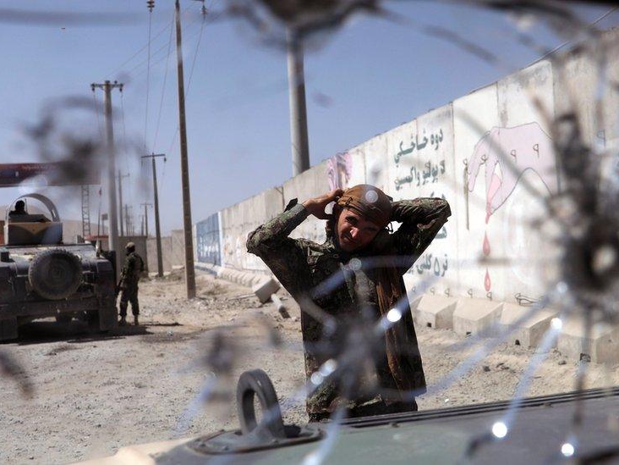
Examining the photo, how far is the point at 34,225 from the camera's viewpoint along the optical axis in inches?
473

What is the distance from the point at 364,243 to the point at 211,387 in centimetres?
498

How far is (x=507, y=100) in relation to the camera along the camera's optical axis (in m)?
8.08

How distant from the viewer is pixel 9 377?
325 inches

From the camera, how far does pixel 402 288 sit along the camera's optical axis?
2.90m

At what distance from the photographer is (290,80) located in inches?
59.1

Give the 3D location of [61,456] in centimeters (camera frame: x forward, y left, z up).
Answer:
(474, 164, -148)

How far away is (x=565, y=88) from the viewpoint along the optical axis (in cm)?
104

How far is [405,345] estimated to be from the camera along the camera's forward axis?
110 inches

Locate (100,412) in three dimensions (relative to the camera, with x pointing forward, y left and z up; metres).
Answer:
(6.05, 1.77, -1.52)

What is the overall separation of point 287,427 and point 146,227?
4479 centimetres

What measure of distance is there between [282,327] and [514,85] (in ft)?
19.7

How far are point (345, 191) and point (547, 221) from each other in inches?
79.3

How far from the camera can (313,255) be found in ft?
10.0

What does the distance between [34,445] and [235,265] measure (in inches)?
936

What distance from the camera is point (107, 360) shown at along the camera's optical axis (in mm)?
8763

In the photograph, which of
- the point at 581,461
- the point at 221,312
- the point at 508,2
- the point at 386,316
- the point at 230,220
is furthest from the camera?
the point at 230,220

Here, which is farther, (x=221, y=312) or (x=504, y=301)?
(x=221, y=312)

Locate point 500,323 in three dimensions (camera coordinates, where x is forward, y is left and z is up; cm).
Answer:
(784, -210, -100)

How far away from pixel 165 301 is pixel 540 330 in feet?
45.9

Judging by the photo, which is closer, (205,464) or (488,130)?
(205,464)

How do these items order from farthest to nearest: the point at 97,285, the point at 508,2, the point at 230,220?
1. the point at 230,220
2. the point at 97,285
3. the point at 508,2

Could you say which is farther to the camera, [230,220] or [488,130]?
[230,220]
